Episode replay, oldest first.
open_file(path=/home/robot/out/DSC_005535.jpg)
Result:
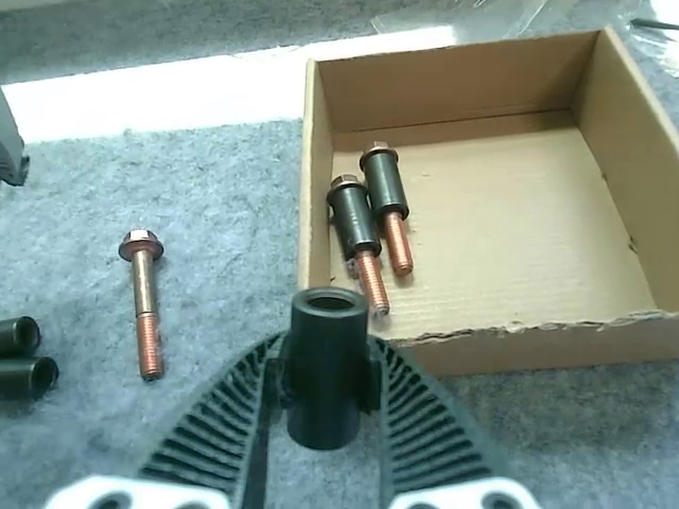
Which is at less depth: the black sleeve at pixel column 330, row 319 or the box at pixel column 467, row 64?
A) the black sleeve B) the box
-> A)
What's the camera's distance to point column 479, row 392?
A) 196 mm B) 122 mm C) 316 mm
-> A)
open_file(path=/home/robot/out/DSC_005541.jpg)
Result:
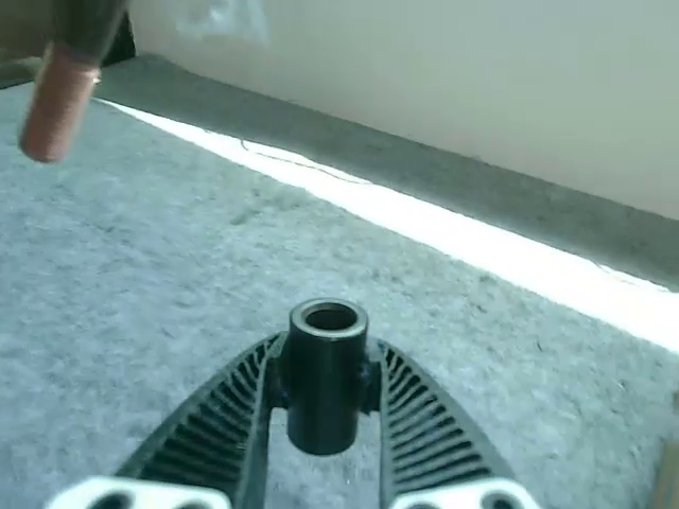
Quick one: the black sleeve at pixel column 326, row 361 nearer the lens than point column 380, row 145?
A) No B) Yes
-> B)
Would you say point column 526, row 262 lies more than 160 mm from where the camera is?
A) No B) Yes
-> B)
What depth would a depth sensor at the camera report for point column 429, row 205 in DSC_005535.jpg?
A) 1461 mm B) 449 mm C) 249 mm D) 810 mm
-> C)
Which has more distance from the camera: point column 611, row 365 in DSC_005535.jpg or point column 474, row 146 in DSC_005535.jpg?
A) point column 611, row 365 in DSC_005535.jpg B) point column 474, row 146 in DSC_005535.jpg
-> B)
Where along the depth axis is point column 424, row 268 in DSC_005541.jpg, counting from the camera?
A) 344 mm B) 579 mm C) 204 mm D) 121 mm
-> A)
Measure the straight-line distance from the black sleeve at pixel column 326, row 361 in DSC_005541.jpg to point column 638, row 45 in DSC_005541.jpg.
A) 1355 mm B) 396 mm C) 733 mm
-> B)
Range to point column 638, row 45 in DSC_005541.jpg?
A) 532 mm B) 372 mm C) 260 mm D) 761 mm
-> B)
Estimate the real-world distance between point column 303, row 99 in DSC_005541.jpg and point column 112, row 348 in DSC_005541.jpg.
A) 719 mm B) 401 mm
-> B)
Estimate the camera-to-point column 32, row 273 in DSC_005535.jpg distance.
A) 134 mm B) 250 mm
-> B)
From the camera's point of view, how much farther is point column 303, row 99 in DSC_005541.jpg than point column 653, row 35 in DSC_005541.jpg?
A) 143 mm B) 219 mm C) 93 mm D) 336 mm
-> B)
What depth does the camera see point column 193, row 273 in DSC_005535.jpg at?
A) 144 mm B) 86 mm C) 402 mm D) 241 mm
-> D)
